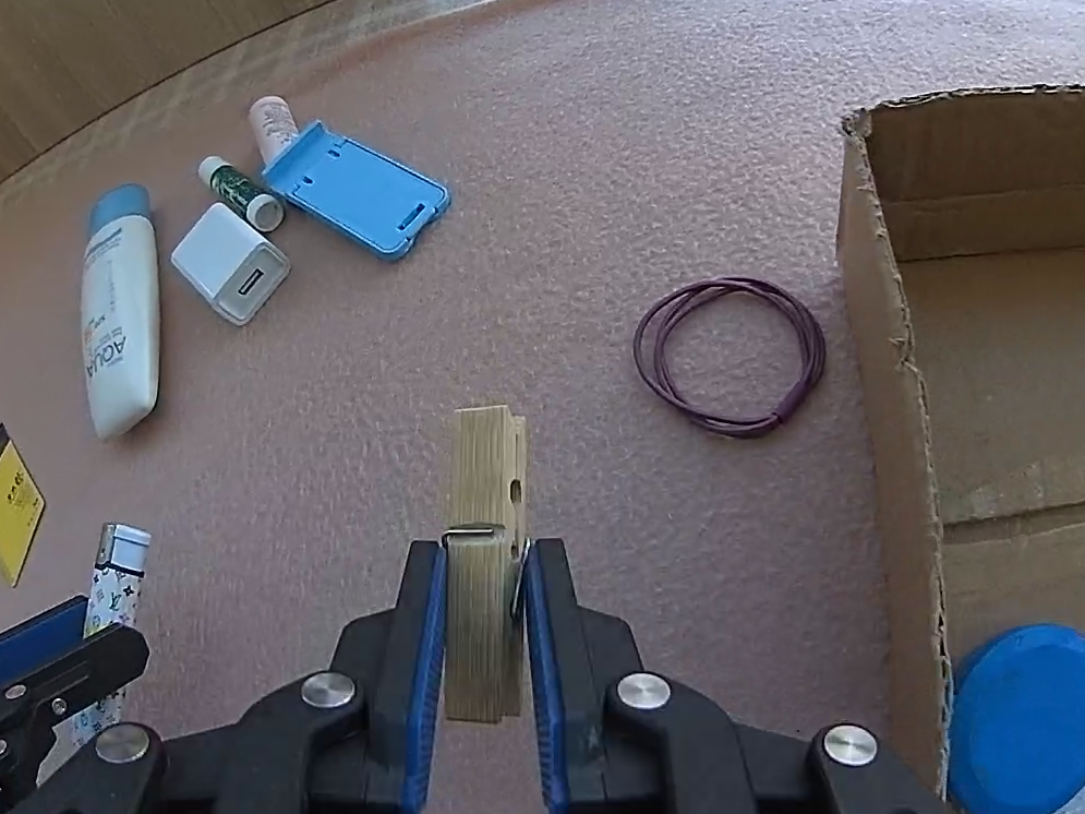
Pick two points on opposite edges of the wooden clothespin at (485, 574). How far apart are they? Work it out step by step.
Actual size ≈ 6.0 cm
Edge pixels: (485, 407), (485, 721)
Apparent size = 721 - 407 = 314 px
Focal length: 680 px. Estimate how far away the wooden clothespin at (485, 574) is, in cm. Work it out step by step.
Depth = focal length * actual size / apparent size = 680 * 6.0 / 314 = 13.0 cm
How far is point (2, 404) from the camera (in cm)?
33.0
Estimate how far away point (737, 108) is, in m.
0.22
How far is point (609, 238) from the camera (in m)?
0.22
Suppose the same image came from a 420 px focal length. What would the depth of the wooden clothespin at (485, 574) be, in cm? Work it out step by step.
Depth = focal length * actual size / apparent size = 420 * 6.0 / 314 = 8.0 cm
